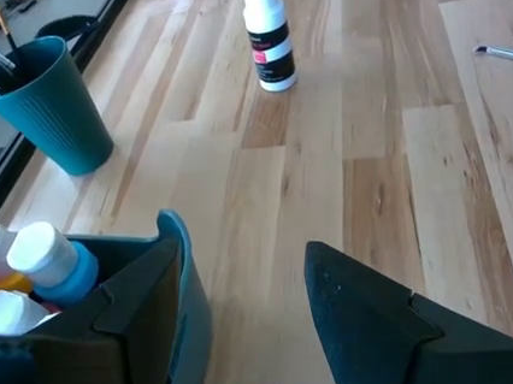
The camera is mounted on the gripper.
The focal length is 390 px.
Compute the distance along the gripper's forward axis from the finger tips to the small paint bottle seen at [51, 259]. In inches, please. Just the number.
2.6
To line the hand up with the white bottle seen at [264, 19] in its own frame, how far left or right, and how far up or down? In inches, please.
right: 1.3 / up: 3.2
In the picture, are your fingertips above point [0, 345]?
yes
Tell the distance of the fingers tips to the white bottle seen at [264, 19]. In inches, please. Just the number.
10.2
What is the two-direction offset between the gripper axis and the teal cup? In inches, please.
left: 5.5 / up: 0.6
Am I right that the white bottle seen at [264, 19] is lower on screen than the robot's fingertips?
no
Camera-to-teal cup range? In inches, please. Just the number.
12.1
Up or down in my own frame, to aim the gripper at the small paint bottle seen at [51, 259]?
down
